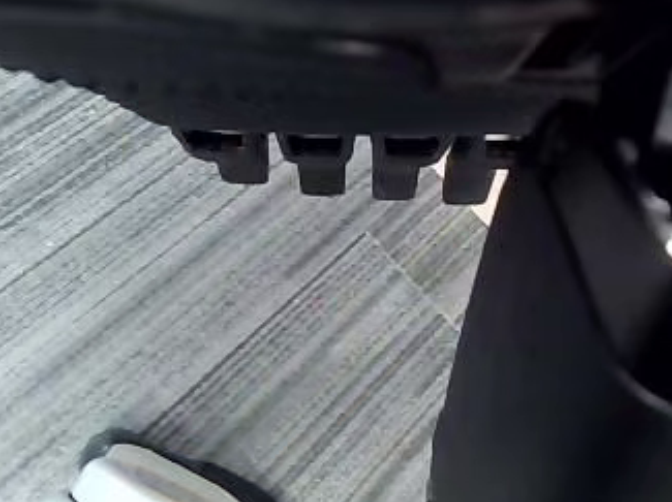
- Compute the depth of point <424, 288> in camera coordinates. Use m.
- Approximately 0.656 m.
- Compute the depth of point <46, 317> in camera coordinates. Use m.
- Approximately 0.572 m.
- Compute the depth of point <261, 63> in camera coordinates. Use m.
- Approximately 0.057 m.
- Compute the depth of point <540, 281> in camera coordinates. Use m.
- Approximately 0.055 m.
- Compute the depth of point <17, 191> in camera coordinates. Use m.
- Approximately 0.587 m.
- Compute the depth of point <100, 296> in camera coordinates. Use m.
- Approximately 0.585 m.
